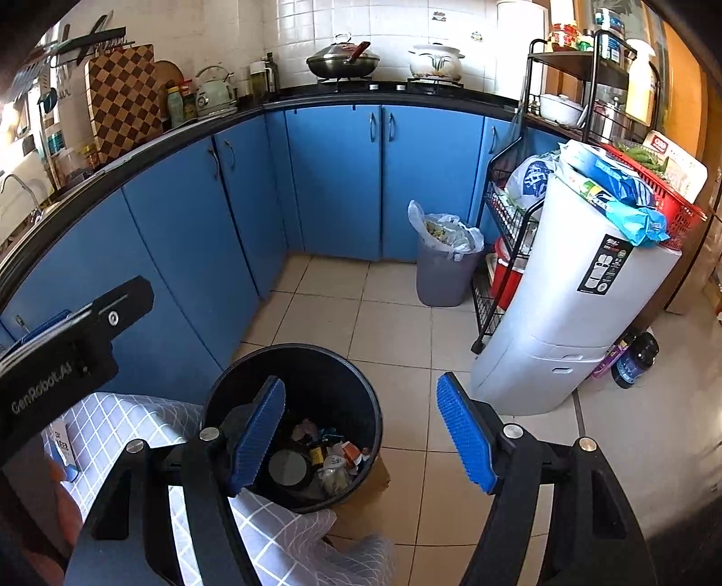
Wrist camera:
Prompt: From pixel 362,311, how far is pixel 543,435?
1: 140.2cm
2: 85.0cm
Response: 2: 85.0cm

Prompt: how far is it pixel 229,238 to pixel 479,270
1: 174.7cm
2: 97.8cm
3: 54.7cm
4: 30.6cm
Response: 2: 97.8cm

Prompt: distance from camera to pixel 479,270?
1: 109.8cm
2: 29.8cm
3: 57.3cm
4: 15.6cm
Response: 1: 109.8cm

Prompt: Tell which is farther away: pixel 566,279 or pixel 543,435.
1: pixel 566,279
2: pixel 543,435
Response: 2: pixel 543,435

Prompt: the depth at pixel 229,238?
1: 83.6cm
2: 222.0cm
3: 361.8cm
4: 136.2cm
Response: 1: 83.6cm

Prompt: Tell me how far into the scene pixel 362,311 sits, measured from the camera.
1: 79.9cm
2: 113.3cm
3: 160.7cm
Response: 2: 113.3cm

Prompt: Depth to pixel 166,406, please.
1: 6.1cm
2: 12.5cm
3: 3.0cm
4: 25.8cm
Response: 4: 25.8cm

